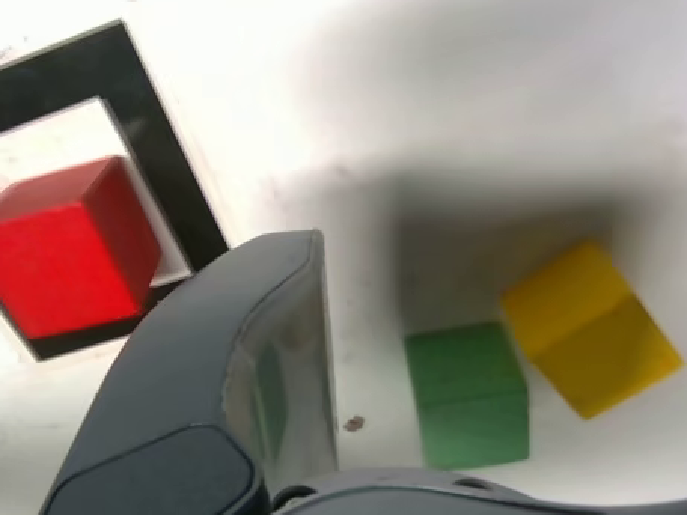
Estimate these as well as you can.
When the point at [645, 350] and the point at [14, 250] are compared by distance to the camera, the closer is the point at [14, 250].
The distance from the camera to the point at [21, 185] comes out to 194 millimeters.
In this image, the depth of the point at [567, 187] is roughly 213 millimeters.
